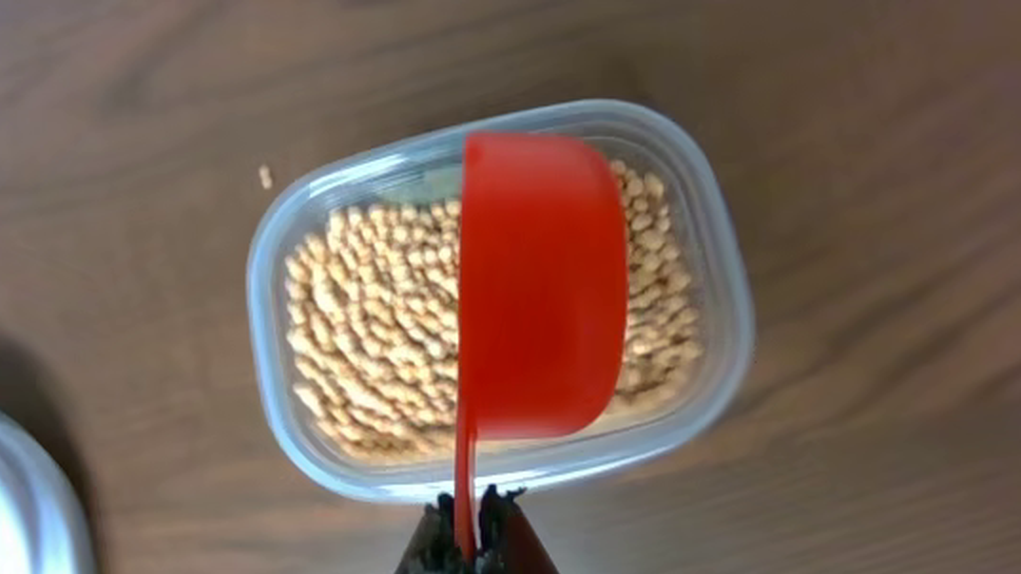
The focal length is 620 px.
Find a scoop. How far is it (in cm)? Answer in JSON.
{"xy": [544, 240], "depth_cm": 10.2}
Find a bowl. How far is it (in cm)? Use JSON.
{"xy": [409, 172], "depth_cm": 21.5}
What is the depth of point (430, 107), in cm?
28.8
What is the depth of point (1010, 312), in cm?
23.7
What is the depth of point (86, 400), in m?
0.303
